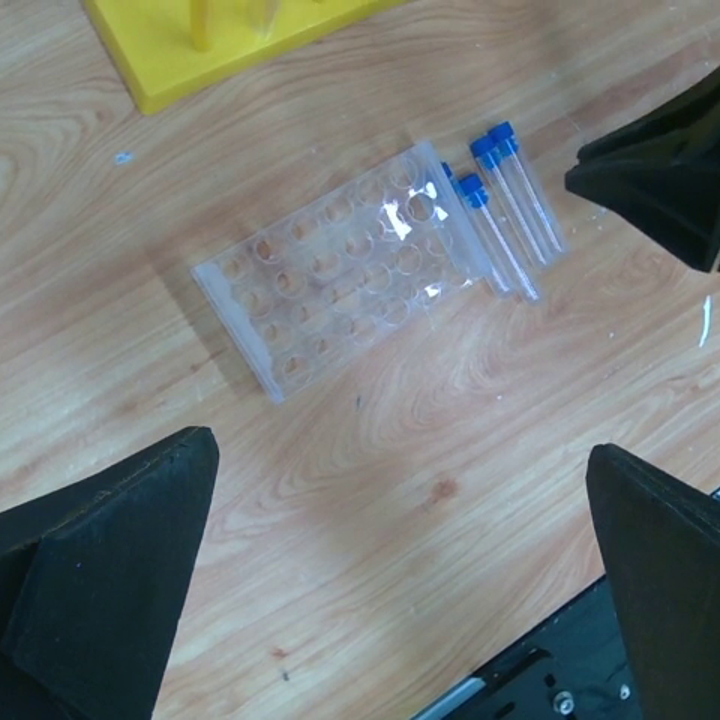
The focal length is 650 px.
> Viewed in portrait after an anticlockwise quarter-turn, does the blue cap at (471, 186) lie toward the top or bottom?
top
> Taking leftward in the camera view as positive, is the sideways position of the yellow holed block at (171, 75) minus that of the gripper negative or positive?
positive
> Between the claim that the blue cap at (471, 186) is further left than the yellow holed block at (171, 75) and the claim that the yellow holed block at (171, 75) is further left than the blue cap at (471, 186), which is correct, the second claim or the first claim?
the second claim
> Sweeping a ruler's edge bottom-to-top across the picture, which object does it meet first, the yellow holed block at (171, 75) or the blue cap at (471, 186)?
the blue cap
